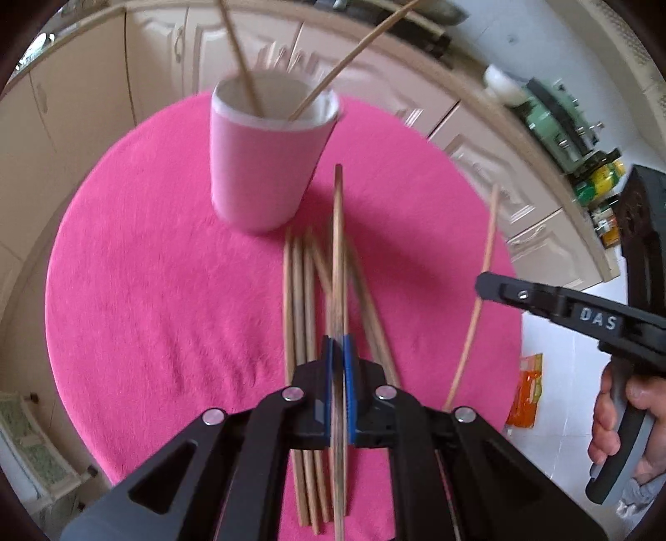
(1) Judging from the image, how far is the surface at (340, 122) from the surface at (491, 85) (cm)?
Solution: Around 56.0 cm.
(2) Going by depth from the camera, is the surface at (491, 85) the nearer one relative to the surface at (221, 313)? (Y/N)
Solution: N
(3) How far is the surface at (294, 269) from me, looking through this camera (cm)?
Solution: Approximately 19.9 cm.
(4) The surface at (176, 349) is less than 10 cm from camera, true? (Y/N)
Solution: N
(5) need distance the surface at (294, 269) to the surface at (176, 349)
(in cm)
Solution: That's roughly 10.9 cm.
